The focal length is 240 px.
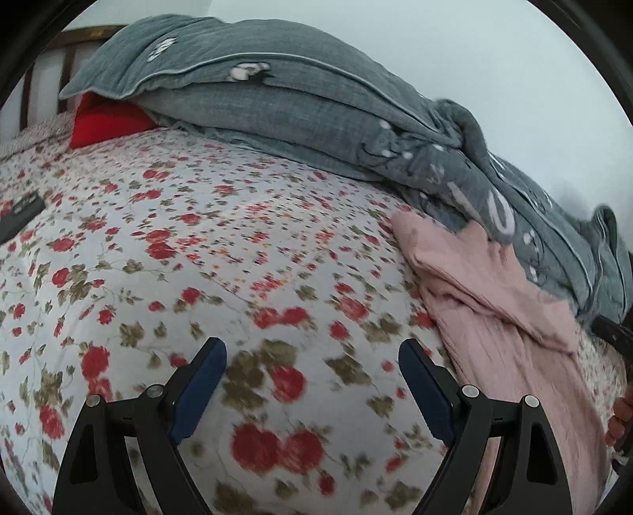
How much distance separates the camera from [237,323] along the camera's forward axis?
0.423 feet

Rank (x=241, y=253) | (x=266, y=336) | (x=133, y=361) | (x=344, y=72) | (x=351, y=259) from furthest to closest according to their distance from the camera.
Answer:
(x=344, y=72)
(x=351, y=259)
(x=241, y=253)
(x=266, y=336)
(x=133, y=361)

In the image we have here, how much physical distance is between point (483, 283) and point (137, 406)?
291mm

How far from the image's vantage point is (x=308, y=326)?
0.14 metres

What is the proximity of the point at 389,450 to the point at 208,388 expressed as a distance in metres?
0.09

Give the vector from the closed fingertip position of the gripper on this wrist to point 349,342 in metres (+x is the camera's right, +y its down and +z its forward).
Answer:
(0.022, 0.006, 0.012)

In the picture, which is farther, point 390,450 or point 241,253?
point 241,253

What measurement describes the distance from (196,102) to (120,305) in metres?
0.42

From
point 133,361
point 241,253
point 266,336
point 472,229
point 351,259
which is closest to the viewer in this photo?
point 133,361

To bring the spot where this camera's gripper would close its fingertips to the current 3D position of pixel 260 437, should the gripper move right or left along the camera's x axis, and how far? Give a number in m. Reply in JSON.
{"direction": "left", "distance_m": 0.022}

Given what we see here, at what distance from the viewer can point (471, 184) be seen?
1.085 ft

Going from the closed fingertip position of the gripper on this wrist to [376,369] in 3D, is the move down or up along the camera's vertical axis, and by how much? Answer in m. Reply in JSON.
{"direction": "down", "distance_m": 0.021}

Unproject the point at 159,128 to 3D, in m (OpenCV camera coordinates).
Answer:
(-0.369, -0.353, 0.419)

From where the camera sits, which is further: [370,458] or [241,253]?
[241,253]

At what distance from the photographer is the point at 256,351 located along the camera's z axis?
0.12 m

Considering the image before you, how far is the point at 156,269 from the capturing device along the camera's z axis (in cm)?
13.8

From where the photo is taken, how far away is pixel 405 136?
1.126 ft

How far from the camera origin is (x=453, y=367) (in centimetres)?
15.1

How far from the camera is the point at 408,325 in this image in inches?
6.78

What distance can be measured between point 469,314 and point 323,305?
148 mm

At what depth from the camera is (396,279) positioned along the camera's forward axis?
21.5 centimetres

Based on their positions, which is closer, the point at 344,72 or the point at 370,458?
the point at 370,458

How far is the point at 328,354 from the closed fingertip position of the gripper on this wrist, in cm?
1.3

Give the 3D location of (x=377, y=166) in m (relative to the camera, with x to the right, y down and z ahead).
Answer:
(0.110, -0.184, 0.377)

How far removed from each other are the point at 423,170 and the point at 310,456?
407mm

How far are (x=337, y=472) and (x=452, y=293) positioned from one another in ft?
0.58

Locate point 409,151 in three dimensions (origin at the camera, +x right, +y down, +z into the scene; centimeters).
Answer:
(15.9, -20.3, 34.2)
